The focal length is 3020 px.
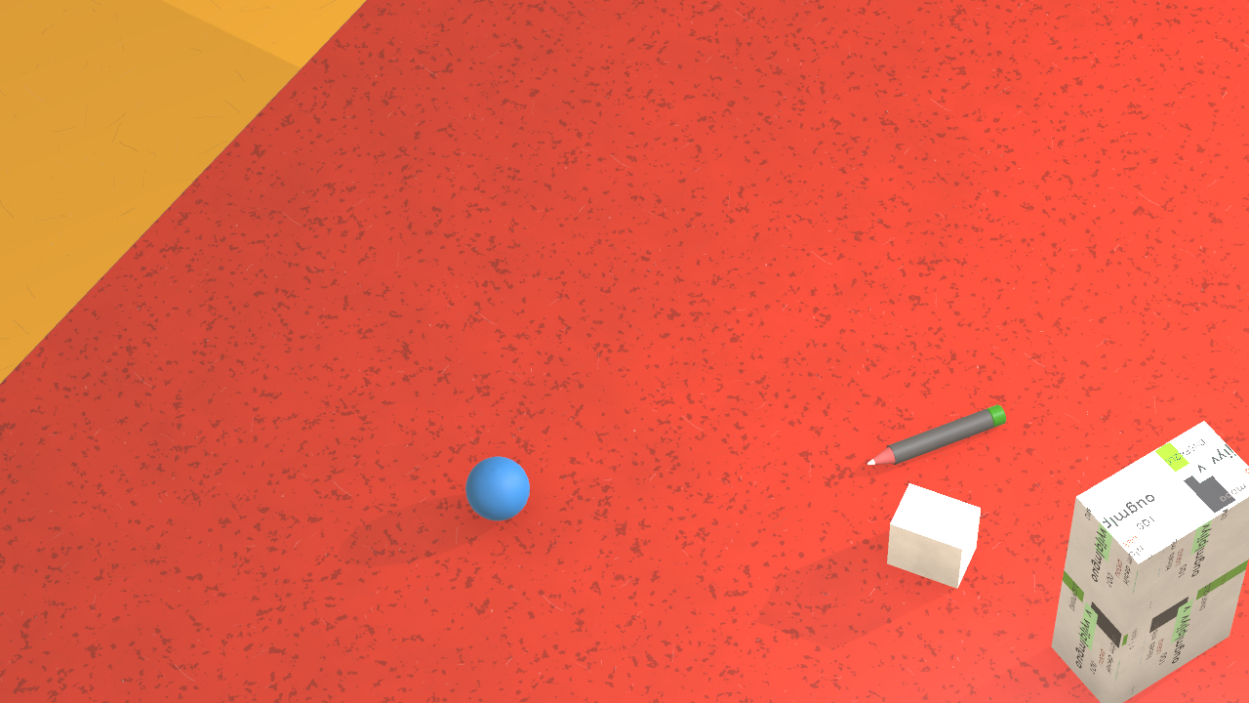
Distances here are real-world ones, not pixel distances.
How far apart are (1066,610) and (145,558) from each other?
0.608 m

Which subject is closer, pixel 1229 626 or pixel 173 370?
pixel 1229 626

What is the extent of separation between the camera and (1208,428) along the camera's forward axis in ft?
6.055

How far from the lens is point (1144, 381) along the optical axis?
208.3 cm

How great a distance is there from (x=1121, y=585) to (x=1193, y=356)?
320 mm

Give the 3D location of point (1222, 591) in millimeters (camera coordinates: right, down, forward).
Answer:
(375, 150, 1895)

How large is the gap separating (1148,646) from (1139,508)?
119 millimetres

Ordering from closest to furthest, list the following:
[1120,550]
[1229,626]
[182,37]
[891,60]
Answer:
[1120,550] < [1229,626] < [891,60] < [182,37]

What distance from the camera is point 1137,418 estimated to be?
2.064 meters

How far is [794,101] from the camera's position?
2.247 meters

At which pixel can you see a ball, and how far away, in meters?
(498,488), 1.994 meters

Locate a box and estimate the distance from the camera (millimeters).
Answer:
(1154, 565), 1804 millimeters

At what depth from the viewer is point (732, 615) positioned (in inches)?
77.78

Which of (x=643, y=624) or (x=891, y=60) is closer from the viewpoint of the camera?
(x=643, y=624)

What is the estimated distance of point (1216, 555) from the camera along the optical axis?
184.8 centimetres

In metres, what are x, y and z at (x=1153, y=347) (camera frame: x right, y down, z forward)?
(0.368, -0.003, 2.100)

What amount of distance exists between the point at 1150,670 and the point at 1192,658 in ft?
0.141

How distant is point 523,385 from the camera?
2.094m

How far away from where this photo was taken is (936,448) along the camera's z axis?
204.5cm
